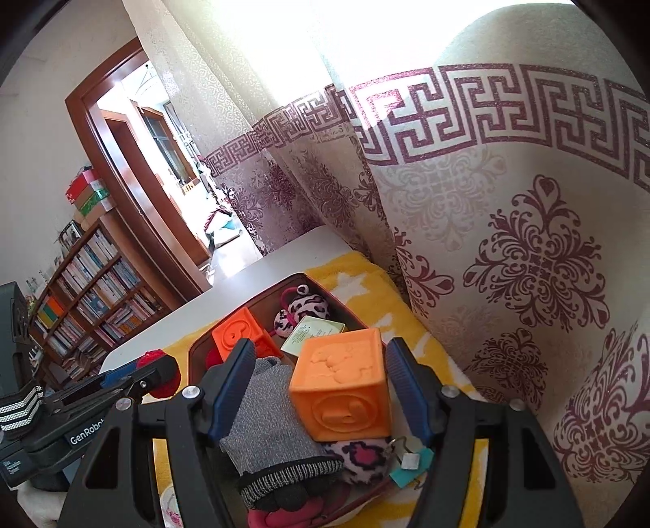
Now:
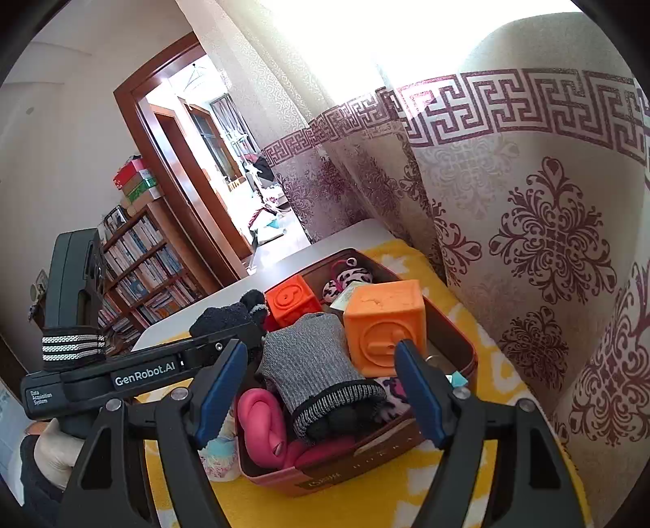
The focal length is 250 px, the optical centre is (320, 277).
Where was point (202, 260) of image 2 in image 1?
[158, 270]
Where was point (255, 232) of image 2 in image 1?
[211, 234]
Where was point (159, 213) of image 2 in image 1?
[112, 225]
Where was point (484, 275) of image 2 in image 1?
[456, 308]
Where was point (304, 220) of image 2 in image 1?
[253, 232]
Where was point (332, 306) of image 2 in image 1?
[284, 346]
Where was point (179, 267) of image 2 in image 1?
[136, 280]
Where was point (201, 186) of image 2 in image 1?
[154, 193]
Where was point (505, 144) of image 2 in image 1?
[490, 158]
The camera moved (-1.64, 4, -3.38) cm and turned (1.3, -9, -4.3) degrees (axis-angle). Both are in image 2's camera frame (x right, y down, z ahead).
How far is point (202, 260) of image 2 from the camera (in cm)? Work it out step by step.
Same point in image 1: (158, 270)
Lens distortion: too large to triangulate
Estimated depth ≈ 167.3 cm
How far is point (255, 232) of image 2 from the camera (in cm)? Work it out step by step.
Same point in image 1: (211, 234)
Lens distortion: too large to triangulate
Estimated depth ≈ 325.5 cm
